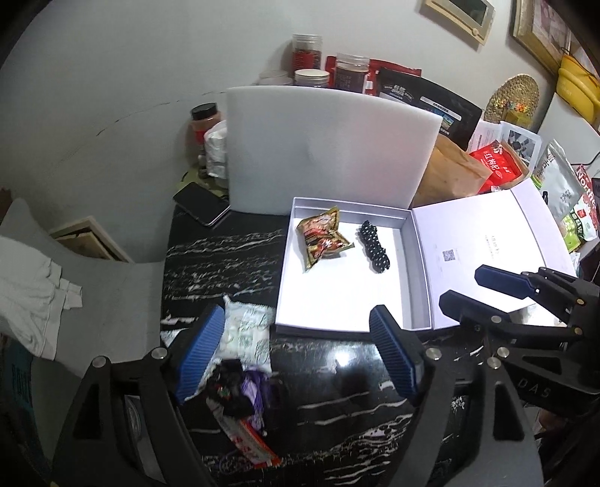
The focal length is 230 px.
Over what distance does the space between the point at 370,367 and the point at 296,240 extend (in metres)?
0.286

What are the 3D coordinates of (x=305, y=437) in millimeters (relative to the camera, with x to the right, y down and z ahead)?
(15, 311, 273)

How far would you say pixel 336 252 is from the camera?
43.2 centimetres

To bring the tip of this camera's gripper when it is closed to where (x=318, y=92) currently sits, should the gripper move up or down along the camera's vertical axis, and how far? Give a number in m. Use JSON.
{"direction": "up", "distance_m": 0.283}

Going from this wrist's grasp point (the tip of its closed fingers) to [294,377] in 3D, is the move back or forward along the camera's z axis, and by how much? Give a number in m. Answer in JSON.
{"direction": "forward", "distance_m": 0.206}

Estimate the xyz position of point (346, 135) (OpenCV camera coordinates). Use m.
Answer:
(0.089, -0.189, 0.369)

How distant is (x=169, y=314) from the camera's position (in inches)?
15.35

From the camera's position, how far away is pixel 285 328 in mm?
355

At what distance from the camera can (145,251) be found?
95.1cm

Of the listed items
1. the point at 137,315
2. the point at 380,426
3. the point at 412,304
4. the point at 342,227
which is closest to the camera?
the point at 380,426

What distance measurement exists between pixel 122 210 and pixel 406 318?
1.028 meters

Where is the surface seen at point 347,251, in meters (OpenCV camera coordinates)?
(0.106, 0.017, 0.468)

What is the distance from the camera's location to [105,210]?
741 millimetres

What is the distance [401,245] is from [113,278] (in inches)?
42.19

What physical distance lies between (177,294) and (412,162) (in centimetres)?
52.0

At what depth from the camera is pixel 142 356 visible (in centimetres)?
61.0

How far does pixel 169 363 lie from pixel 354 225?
47.9 centimetres

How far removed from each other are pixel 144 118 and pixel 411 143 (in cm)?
65.3

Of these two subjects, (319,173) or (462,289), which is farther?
(319,173)

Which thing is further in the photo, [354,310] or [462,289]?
[354,310]

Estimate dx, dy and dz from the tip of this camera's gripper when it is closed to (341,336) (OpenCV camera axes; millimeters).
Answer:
(78, 123, 235)

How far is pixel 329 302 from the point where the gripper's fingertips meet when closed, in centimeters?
29.0

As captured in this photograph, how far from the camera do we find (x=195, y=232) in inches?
19.71

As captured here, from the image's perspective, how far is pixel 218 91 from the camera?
0.433 metres

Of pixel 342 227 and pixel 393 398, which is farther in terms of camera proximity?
pixel 342 227

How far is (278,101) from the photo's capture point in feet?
1.139

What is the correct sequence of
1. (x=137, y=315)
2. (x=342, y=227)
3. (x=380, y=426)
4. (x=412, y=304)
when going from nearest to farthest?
(x=380, y=426), (x=412, y=304), (x=342, y=227), (x=137, y=315)
